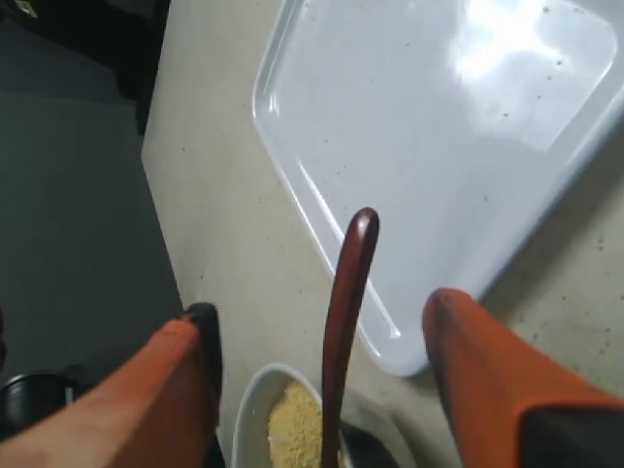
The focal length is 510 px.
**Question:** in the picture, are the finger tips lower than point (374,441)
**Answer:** No.

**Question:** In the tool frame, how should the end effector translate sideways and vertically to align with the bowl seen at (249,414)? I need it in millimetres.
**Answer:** It's 39 mm left and 128 mm down.

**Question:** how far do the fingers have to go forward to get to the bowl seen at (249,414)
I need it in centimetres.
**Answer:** Looks like 11.4 cm.

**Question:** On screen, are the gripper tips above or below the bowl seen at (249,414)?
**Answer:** In the 2D image, the gripper tips are above the bowl seen at (249,414).

